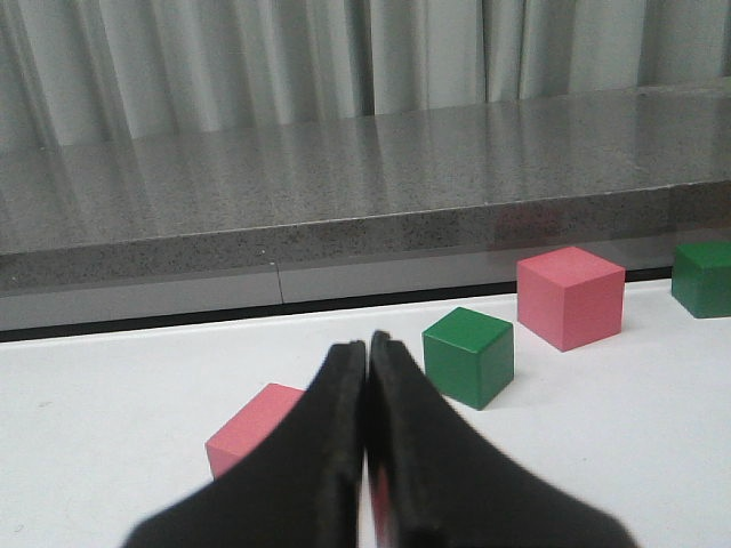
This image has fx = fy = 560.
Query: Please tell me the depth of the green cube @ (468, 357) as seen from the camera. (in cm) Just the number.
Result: 39.4
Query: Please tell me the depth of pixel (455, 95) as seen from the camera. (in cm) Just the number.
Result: 111.9
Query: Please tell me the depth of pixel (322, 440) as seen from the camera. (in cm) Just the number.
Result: 7.9
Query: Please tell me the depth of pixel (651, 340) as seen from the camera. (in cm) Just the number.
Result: 46.3
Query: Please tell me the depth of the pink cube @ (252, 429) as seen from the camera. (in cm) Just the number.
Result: 32.3
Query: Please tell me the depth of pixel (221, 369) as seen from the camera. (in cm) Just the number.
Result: 49.3
